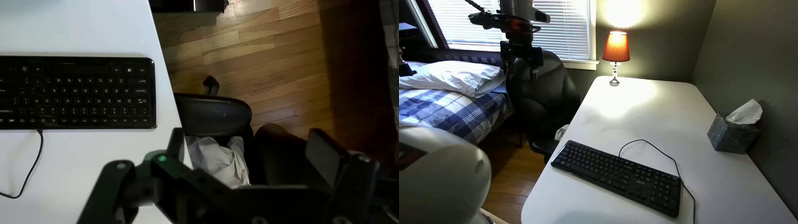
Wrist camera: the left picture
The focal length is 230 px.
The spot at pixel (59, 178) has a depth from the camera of 48 cm.
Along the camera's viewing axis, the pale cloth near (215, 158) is 67 cm out.
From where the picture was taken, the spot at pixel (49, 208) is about 49 cm away.
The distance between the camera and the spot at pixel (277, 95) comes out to 120 cm.
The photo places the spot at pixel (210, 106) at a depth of 52 cm.
